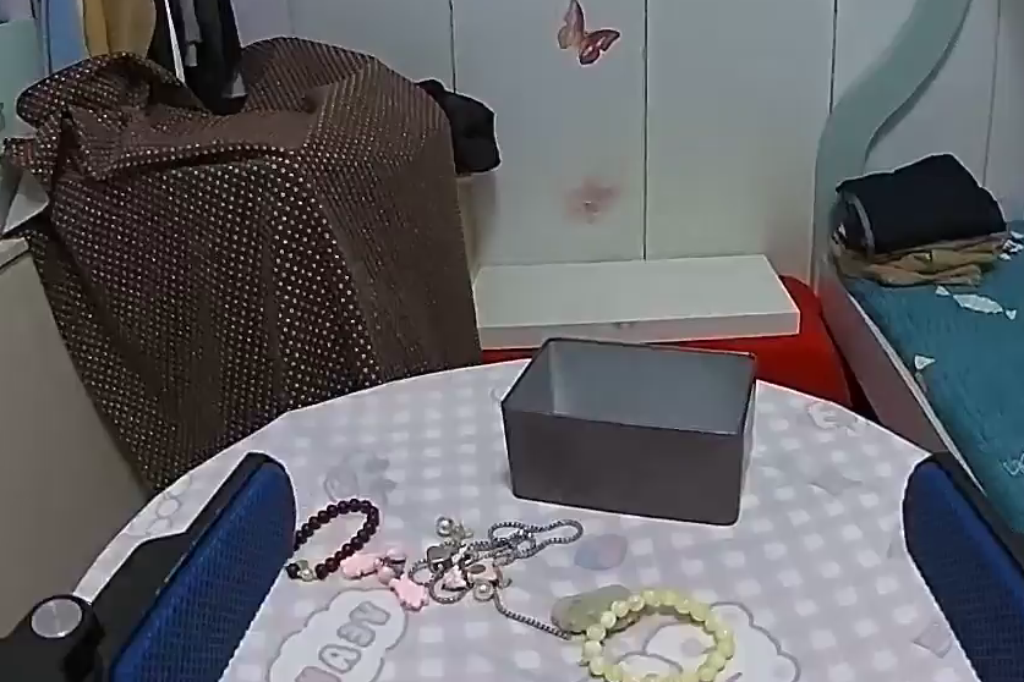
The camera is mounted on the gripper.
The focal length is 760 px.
What's the grey box at (645,432)'s width?

About 14 cm.

How far is it from the brown dotted cloth at (244,265) over to the grey box at (645,432)?

About 62 cm.

Which is closer to the camera if you compare the grey box at (645,432) and the brown dotted cloth at (244,265)?

The grey box.

